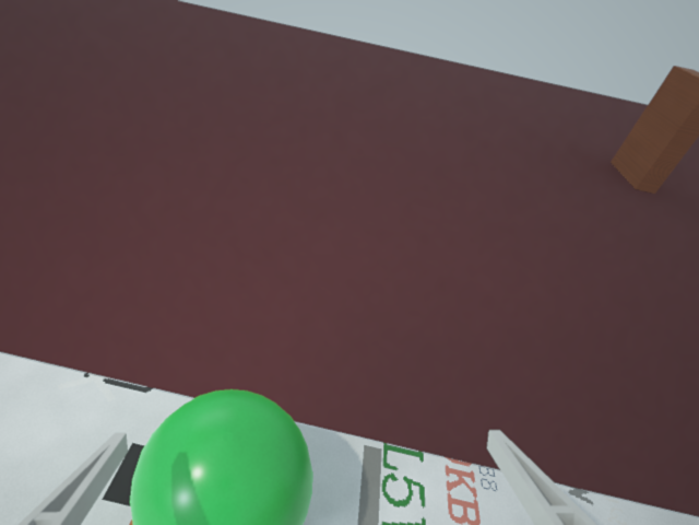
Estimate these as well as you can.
The camera sees the spot at (538, 384) at a depth of 110.0 cm.
As the crow flies, the spot at (538, 384) to the ball near (224, 465) is 112.8 cm.
When the ball near (224, 465) and the spot at (256, 100) are compared by distance to the camera, the closer is the ball near (224, 465).
The spot at (579, 330) appears at a camera distance of 130.1 cm.
Along the camera's viewing axis, the spot at (483, 462) is 89.8 cm out.
The vector from the spot at (579, 330) to the spot at (434, 474) has a length of 126.9 cm.
